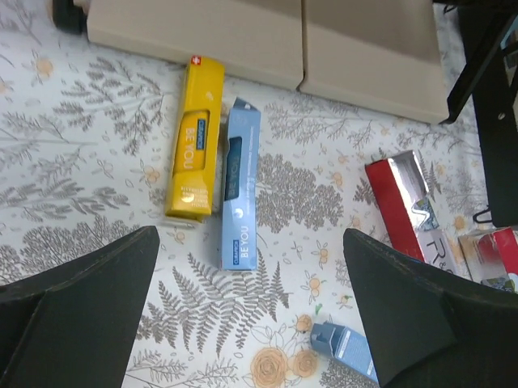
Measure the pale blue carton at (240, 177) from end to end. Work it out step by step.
True span ≈ 16.9 cm
Edge pixels: (238, 270), (243, 100)
Apparent span = √((243 - 238)² + (270 - 100)²) = 170 px
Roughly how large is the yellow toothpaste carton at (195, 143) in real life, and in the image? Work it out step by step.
True span ≈ 16.4 cm
Edge pixels: (186, 219), (206, 57)
Apparent span = √((206 - 186)² + (219 - 57)²) = 163 px
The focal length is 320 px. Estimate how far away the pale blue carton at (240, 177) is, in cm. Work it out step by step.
Depth = focal length · true span / apparent span = 320 · 16.9 / 170 = 31.8 cm
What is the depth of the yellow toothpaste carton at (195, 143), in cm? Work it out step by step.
Depth = focal length · true span / apparent span = 320 · 16.4 / 163 = 32.2 cm
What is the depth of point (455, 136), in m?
0.486
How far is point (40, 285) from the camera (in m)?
0.079
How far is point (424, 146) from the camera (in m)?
0.457
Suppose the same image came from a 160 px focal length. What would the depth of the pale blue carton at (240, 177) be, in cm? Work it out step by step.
Depth = focal length · true span / apparent span = 160 · 16.9 / 170 = 15.9 cm
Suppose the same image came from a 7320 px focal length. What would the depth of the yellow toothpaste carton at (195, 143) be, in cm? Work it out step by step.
Depth = focal length · true span / apparent span = 7320 · 16.4 / 163 = 736.5 cm
